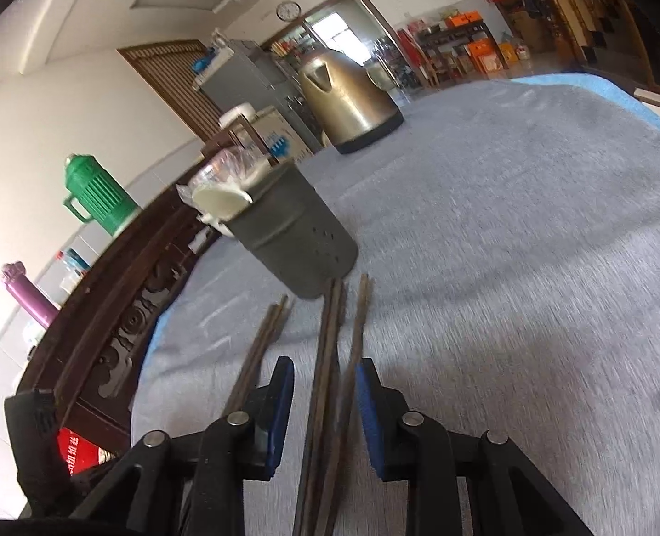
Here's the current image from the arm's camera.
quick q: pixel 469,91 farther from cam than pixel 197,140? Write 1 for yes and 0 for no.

0

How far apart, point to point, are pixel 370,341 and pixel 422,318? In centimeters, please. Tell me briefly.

Pixel 422,318 lies at a distance from pixel 370,341 of about 3.6 centimeters.

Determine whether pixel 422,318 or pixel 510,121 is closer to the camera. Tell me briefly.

In the depth comparison of pixel 422,318 and pixel 510,121, the closer one is pixel 422,318.

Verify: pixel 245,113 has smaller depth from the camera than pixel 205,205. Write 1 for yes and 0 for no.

0

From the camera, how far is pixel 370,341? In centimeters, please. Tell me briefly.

The distance between the lens and pixel 370,341 is 17.3 centimeters.

